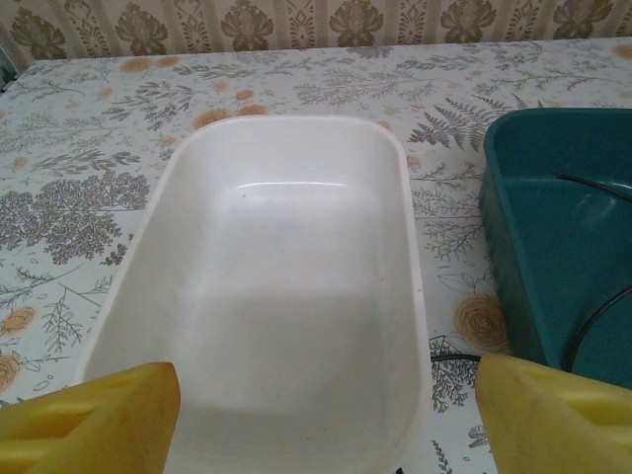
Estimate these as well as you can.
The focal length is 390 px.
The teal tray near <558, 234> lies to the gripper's right.
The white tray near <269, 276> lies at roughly 28 cm from the camera.
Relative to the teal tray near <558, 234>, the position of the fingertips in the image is lower.
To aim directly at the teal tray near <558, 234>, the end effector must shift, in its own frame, down.
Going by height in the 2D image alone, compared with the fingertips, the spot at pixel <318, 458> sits lower.
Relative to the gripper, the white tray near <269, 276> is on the left.
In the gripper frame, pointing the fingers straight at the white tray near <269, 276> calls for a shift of 4 cm left and 7 cm down.
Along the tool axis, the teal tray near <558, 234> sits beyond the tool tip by 19 cm.
